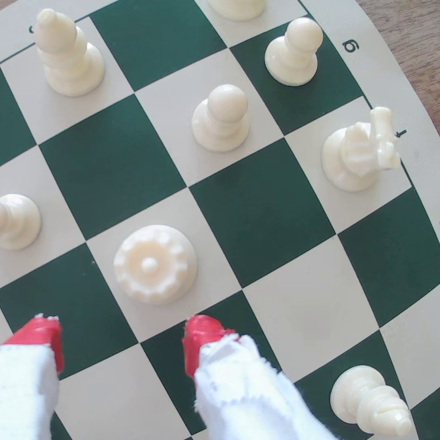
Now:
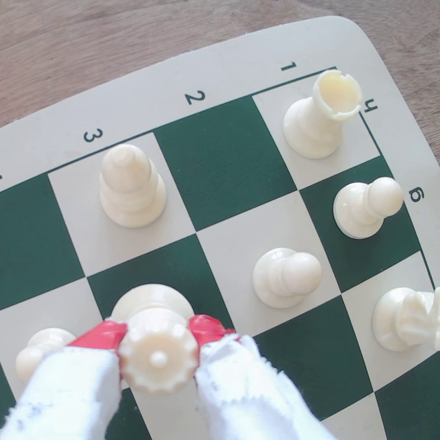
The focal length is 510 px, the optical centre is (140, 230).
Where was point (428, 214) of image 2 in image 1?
[366, 63]
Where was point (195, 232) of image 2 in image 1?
[133, 92]
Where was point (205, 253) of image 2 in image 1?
[144, 109]
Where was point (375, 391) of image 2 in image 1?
[338, 234]
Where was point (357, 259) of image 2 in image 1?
[297, 104]
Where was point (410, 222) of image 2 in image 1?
[348, 70]
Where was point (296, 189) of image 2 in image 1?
[226, 47]
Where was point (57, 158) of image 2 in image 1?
[7, 50]
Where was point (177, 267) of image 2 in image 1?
[119, 125]
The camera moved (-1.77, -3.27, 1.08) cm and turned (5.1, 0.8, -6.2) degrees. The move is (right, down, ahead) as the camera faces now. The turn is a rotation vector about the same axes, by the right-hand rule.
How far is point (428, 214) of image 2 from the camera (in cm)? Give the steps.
Match in image 1: (366, 63)
Lens distortion: too large to triangulate
Depth by eye ≈ 15.7 cm
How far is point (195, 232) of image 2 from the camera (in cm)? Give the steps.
Match in image 1: (133, 92)
Lens distortion: too large to triangulate
Depth by eye ≈ 16.1 cm
